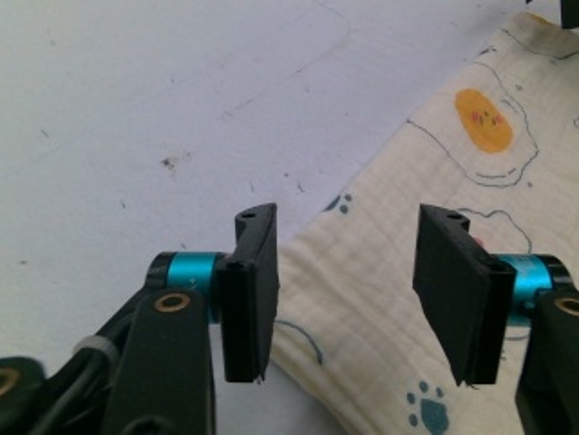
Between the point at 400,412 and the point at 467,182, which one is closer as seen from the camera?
the point at 400,412

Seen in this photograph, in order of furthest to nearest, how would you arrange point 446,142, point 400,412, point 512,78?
point 512,78
point 446,142
point 400,412

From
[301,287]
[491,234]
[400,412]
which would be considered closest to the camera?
[400,412]

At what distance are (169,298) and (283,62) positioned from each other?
0.189 metres

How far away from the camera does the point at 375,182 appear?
0.173 meters

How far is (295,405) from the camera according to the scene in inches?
4.82

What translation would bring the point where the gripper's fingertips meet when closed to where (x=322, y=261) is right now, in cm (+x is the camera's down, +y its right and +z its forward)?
(1.0, -0.2, 4.0)

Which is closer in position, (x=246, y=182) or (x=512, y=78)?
(x=246, y=182)

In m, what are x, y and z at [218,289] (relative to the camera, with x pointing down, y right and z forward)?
(0.014, -0.014, 0.077)

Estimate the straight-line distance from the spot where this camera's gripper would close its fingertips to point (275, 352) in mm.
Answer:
46

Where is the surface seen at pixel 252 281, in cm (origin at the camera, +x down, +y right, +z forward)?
(1.2, -0.7, 7.3)

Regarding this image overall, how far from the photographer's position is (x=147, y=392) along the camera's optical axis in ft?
0.167

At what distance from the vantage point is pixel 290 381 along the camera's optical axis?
126mm

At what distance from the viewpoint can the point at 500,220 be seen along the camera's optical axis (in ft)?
0.564

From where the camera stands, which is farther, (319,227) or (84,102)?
(84,102)

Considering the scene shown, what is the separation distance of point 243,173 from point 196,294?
11.0 cm

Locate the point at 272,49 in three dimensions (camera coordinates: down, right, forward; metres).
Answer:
(-0.100, -0.010, 0.235)

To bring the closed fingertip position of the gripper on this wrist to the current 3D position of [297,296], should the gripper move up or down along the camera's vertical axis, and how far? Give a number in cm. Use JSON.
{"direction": "down", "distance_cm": 2.1}

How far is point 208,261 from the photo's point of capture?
0.266 feet

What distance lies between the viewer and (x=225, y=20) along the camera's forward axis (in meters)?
0.250

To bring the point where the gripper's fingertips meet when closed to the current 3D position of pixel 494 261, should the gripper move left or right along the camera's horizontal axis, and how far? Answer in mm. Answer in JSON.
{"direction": "right", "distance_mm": 23}

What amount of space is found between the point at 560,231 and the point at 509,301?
0.132m

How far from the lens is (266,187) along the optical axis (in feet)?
0.565

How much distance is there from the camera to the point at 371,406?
0.124 m

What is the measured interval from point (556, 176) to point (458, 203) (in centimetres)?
6.3

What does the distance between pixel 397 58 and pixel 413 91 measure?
1.28 inches
